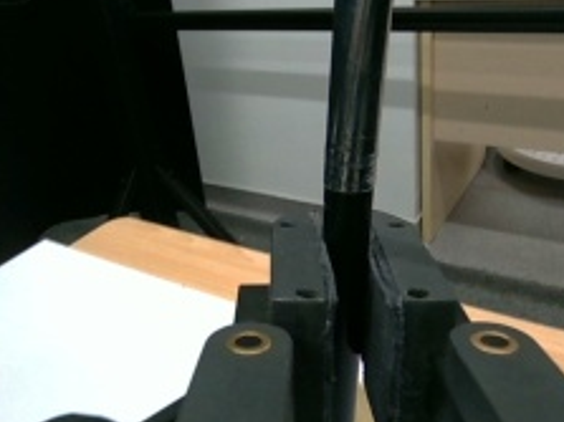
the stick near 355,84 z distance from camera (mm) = 80
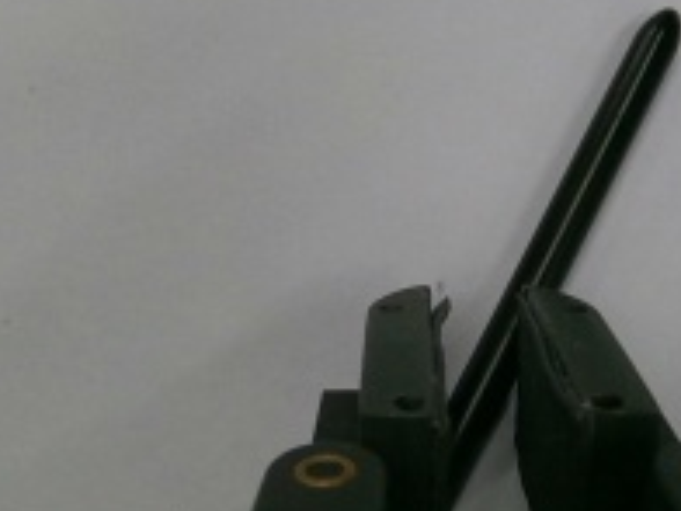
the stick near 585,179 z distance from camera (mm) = 118
